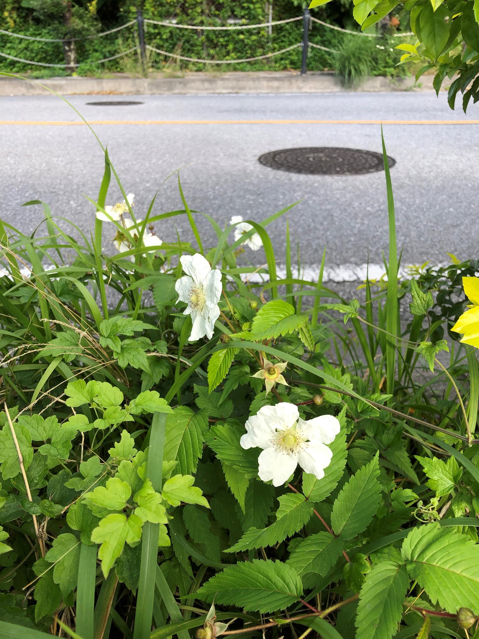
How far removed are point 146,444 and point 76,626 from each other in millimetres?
350

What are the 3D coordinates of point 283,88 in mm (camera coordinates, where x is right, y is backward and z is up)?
(854, -8812, 4492)

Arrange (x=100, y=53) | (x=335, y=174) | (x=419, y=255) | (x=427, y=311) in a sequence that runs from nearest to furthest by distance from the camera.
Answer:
(x=427, y=311), (x=419, y=255), (x=335, y=174), (x=100, y=53)

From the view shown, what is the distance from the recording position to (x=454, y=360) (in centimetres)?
163

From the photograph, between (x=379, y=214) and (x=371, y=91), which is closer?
(x=379, y=214)

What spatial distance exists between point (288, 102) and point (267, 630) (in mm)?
7726

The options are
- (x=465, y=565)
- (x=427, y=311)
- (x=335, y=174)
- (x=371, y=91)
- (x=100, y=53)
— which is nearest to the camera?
(x=465, y=565)

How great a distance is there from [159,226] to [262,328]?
2.25 m

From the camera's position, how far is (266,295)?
2098 mm

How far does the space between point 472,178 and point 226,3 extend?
29.4 feet

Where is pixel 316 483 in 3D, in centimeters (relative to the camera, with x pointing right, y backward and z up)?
(13, -77, -28)

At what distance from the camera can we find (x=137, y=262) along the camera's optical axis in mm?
1440

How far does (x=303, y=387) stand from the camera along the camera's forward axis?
3.36 feet

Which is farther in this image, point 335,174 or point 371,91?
point 371,91

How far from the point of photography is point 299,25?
10133 mm

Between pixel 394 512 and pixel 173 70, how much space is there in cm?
1075

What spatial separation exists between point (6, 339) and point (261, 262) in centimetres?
164

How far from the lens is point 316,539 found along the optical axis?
0.71 m

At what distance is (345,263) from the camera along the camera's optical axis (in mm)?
2492

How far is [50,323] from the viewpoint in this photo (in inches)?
46.6

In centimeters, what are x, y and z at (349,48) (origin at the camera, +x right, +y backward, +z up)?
(212, -873, 522)

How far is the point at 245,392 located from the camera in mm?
1086

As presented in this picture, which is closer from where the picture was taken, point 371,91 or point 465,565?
point 465,565
